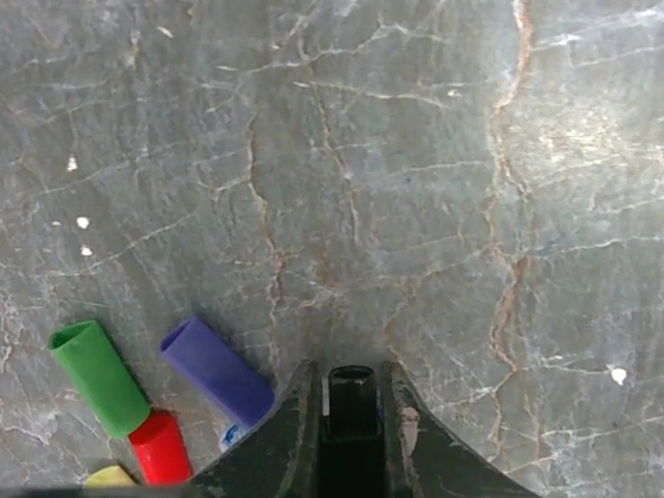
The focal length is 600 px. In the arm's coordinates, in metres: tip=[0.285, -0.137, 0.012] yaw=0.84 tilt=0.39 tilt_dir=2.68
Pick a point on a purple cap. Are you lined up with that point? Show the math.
Purple cap: pixel (192, 347)
Spot straight below the gripper: (355, 374)
Offset right in the picture ~ -0.038 m
Offset up in the picture ~ 0.010 m
Picture right, in the arm's axes = (cos(yaw), sin(yaw)) = (cos(0.84), sin(0.84)) = (0.667, 0.745)
Picture up, in the arm's axes = (-sin(yaw), cos(yaw)) = (-0.745, 0.667)
Move = offset right * picture right + offset up * picture up = -0.038 * (0.667, 0.745) + 0.010 * (-0.745, 0.667) = (-0.033, -0.022) m
New position = tip + move = (0.285, -0.137) + (-0.033, -0.022) = (0.252, -0.159) m
Length of the move = sqrt((-0.033)**2 + (-0.022)**2) = 0.040 m
Lined up (within 0.02 m)? 0.040 >= 0.02, so no
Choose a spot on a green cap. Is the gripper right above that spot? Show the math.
Green cap: pixel (82, 350)
Spot straight below the gripper: (355, 374)
Offset right in the picture ~ -0.065 m
Offset up in the picture ~ 0.009 m
Picture right, in the arm's axes = (cos(yaw), sin(yaw)) = (cos(0.84), sin(0.84)) = (0.667, 0.745)
Picture up, in the arm's axes = (-sin(yaw), cos(yaw)) = (-0.745, 0.667)
Move = offset right * picture right + offset up * picture up = -0.065 * (0.667, 0.745) + 0.009 * (-0.745, 0.667) = (-0.050, -0.042) m
New position = tip + move = (0.285, -0.137) + (-0.050, -0.042) = (0.235, -0.179) m
Length of the move = sqrt((-0.050)**2 + (-0.042)**2) = 0.065 m
Lined up (within 0.02 m)? 0.065 >= 0.02, so no
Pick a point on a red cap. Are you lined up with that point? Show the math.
Red cap: pixel (156, 440)
Spot straight below the gripper: (355, 374)
Offset right in the picture ~ -0.052 m
Offset up in the picture ~ -0.020 m
Picture right, in the arm's axes = (cos(yaw), sin(yaw)) = (cos(0.84), sin(0.84)) = (0.667, 0.745)
Picture up, in the arm's axes = (-sin(yaw), cos(yaw)) = (-0.745, 0.667)
Move = offset right * picture right + offset up * picture up = -0.052 * (0.667, 0.745) + (-0.020) * (-0.745, 0.667) = (-0.020, -0.052) m
New position = tip + move = (0.285, -0.137) + (-0.020, -0.052) = (0.265, -0.189) m
Length of the move = sqrt((-0.020)**2 + (-0.052)**2) = 0.056 m
Lined up (within 0.02 m)? 0.056 >= 0.02, so no
